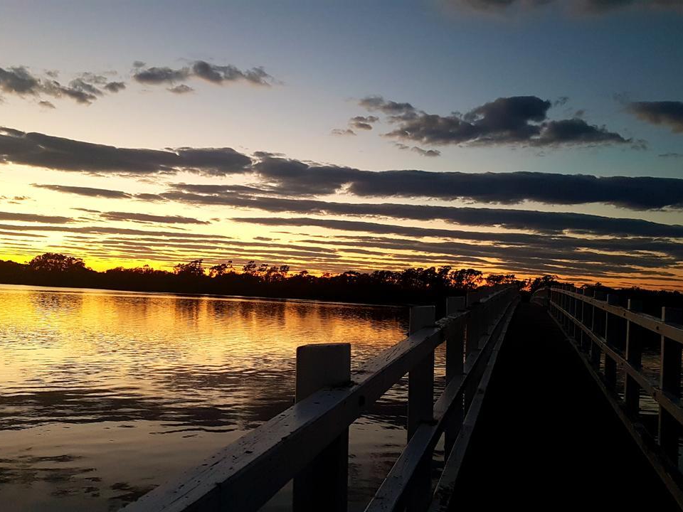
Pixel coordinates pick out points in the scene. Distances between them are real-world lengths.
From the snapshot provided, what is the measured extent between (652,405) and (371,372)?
34.7 feet

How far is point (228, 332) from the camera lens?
3635 cm

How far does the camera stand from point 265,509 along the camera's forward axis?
7626 mm

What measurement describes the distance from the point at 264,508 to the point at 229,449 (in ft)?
20.6

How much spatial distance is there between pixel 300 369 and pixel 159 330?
120 feet

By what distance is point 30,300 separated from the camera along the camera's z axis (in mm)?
78612

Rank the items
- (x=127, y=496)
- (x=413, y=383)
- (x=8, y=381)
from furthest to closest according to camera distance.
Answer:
1. (x=8, y=381)
2. (x=127, y=496)
3. (x=413, y=383)

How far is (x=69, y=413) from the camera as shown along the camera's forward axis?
1369cm

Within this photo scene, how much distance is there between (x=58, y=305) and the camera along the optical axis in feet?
219

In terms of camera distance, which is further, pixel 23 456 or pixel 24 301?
pixel 24 301

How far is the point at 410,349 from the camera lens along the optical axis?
3.63 metres

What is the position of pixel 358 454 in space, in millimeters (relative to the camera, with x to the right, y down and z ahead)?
(230, 2717, 9865)

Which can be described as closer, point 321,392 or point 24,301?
point 321,392

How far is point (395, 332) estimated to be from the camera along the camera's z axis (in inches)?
1467

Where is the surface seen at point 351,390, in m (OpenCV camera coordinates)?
(0.03, 0.44, 2.38)

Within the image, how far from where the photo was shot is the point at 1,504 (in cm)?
804

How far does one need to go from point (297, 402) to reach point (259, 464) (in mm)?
674

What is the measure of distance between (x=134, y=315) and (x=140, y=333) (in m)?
18.5

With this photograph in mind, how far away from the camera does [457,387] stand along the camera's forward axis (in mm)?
6052

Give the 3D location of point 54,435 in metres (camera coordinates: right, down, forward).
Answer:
(-4.64, 2.91, 11.67)

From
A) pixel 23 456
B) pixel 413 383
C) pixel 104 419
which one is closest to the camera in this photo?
pixel 413 383

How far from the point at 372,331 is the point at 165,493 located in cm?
3622

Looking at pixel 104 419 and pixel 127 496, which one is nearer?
pixel 127 496
